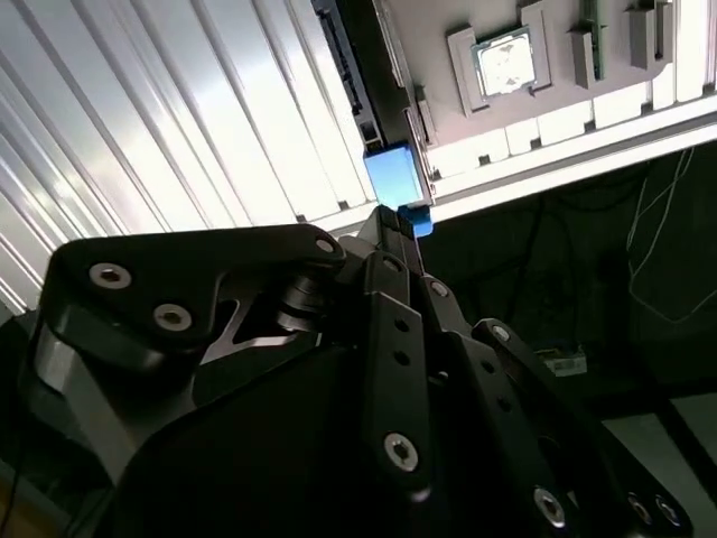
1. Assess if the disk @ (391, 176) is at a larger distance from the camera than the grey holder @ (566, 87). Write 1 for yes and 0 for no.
0
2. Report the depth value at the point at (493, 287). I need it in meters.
1.394 m
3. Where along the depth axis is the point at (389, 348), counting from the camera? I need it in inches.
3.3 in
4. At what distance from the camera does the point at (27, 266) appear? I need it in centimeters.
43.0 cm
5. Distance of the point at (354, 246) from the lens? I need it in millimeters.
139 mm
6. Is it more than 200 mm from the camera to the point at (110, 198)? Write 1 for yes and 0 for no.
1
